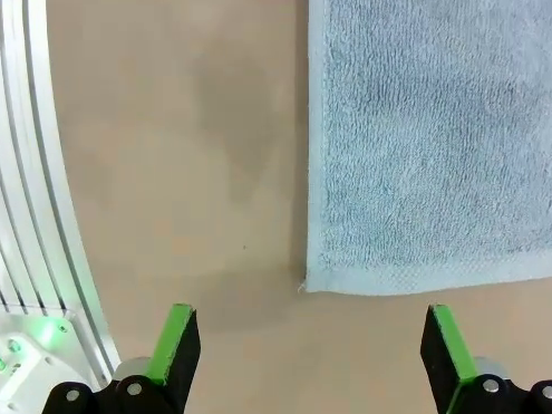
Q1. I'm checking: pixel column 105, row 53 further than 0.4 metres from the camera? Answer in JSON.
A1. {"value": false}

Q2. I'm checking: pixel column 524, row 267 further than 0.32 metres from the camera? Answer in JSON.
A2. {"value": false}

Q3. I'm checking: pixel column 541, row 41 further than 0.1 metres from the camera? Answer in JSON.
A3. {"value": true}

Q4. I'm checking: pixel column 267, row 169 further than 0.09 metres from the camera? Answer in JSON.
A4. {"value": true}

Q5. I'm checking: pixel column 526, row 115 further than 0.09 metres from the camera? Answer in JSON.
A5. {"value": true}

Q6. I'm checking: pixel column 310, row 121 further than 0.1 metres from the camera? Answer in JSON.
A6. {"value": true}

